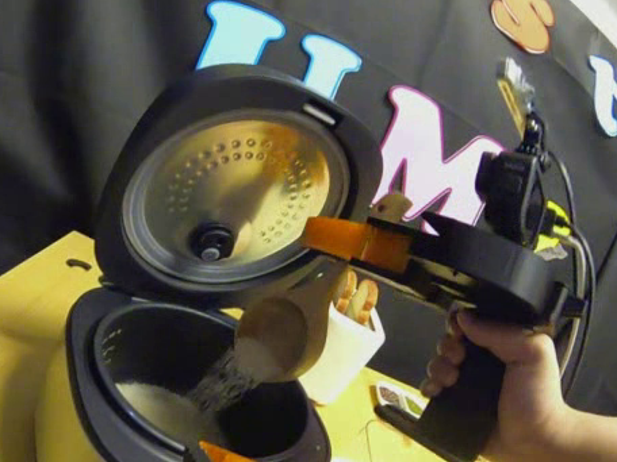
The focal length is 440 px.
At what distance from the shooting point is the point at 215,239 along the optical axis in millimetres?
383

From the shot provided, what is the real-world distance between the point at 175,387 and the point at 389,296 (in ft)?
2.187

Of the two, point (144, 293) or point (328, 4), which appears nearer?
point (144, 293)

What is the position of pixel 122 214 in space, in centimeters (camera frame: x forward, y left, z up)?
(32.3, 14.8, 1.6)

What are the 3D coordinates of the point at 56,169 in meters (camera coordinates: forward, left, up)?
(0.762, 0.502, 0.153)

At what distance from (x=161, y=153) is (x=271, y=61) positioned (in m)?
0.627

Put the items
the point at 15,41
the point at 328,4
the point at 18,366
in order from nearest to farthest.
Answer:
1. the point at 18,366
2. the point at 15,41
3. the point at 328,4

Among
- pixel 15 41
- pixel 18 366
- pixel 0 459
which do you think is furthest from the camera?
pixel 15 41

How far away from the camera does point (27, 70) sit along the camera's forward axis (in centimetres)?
69.7

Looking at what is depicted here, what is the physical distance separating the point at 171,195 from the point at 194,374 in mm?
218

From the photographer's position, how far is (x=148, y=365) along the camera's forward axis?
39.6 cm

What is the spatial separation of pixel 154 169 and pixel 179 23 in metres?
0.645

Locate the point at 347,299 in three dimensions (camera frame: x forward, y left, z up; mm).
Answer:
(688, -66, -118)

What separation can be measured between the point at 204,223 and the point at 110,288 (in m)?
0.112

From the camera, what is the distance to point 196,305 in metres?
0.417

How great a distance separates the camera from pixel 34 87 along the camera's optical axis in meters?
0.710

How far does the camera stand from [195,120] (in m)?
0.291

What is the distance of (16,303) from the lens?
0.462m

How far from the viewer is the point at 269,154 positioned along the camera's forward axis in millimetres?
352

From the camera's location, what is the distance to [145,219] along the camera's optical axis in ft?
1.131

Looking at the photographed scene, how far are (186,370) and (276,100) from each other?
12.23 inches

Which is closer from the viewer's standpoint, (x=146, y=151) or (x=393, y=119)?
(x=146, y=151)

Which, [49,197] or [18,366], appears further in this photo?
[49,197]
